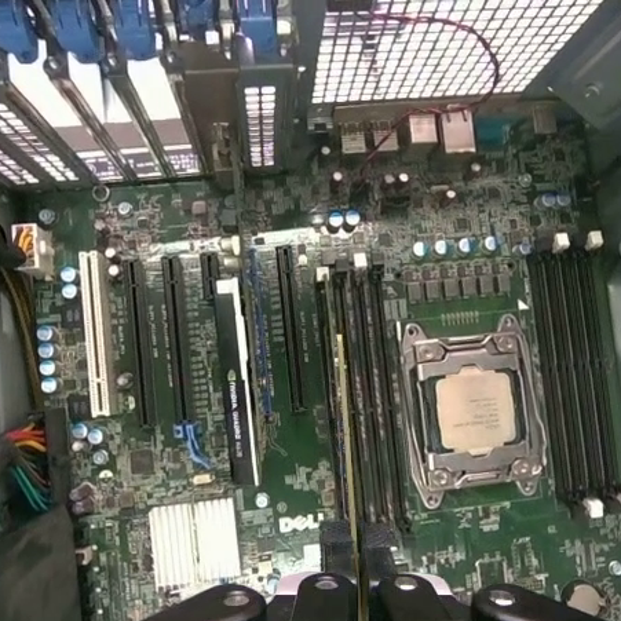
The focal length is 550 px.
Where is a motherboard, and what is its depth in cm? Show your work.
Location: (313, 347)
Edge pixels: (71, 437), (612, 367)
Apparent span = √((612 - 71)² + (437 - 367)²) = 546 px
Real span ≈ 30.3 cm
Depth = focal length · real span / apparent span = 550 · 30.3 / 546 = 30.5 cm
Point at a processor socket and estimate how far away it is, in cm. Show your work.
Location: (475, 427)
Edge pixels: (464, 336), (480, 485)
Apparent span = √((480 - 464)² + (485 - 336)²) = 150 px
Real span ≈ 8.3 cm
Depth = focal length · real span / apparent span = 550 · 8.3 / 150 = 30.4 cm
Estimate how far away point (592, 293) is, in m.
0.31
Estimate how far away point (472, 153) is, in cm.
29.1
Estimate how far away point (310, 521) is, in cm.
29.7
